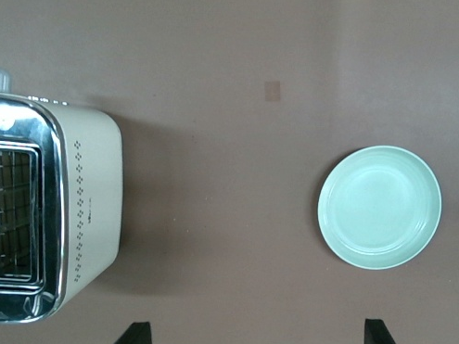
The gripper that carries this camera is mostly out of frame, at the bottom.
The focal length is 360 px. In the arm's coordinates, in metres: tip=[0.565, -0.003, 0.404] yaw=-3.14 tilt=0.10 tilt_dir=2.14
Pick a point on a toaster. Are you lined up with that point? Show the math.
Toaster: pixel (85, 208)
Going straight down, the gripper lands at: (263, 189)
Gap right in the image ≈ -0.209 m
Gap up in the image ≈ 0.004 m
Image right, in the arm's axes = (cos(yaw), sin(yaw)) = (cos(-3.14), sin(-3.14)) = (-1.000, -0.002)
Image up, in the arm's axes = (-sin(yaw), cos(yaw)) = (0.002, -1.000)
Move = gap right × image right + gap up × image up = -0.209 × (-1.000, -0.002) + 0.004 × (0.002, -1.000) = (0.209, -0.004) m
Target = tip + move = (0.565, -0.003) + (0.209, -0.004) = (0.774, -0.007) m
Length of the move = √(0.209² + (-0.004)²) = 0.209 m
Lined up (within 0.02 m)? 0.209 ≥ 0.02, so no
